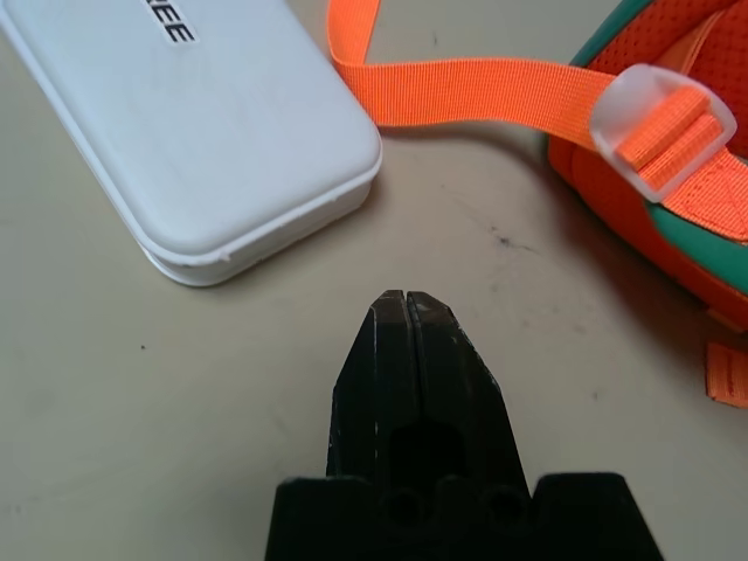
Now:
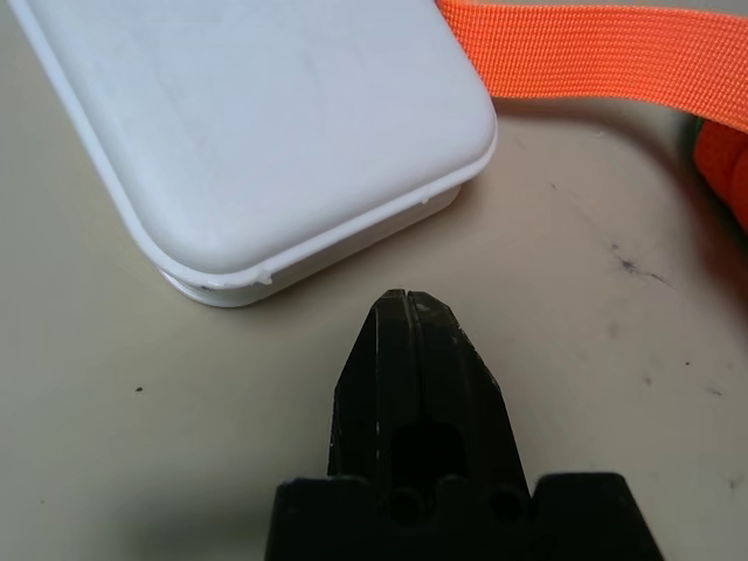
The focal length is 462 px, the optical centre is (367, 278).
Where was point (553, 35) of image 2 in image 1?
[430, 78]
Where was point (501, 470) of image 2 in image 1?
on the gripper
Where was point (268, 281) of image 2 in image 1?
[227, 258]
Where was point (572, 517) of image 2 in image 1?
on the gripper
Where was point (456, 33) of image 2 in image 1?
[360, 81]
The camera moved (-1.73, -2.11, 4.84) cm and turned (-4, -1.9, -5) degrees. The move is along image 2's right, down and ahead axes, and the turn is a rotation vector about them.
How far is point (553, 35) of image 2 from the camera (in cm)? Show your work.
Same point in image 1: (430, 78)
Lens distortion: small
With the camera's turn undone = (430, 78) rotated by (4, 1.9, 5) degrees = (467, 44)
Parallax in x = 467 - 553 = -86 px
Pixels from centre = 467 - 367 = 100 px
Depth = (focal length * move right - pixels from centre * move ahead) / parallax = (462 * (-1.73) - 100 * 4.84) / (-86) = (-799.26 - 484) / (-86) = -1283.26 / (-86) = 14.9 cm
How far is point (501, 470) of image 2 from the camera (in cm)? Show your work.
Same point in image 1: it moves with the camera, so can't triangulate
Estimated depth: about 7.4 cm
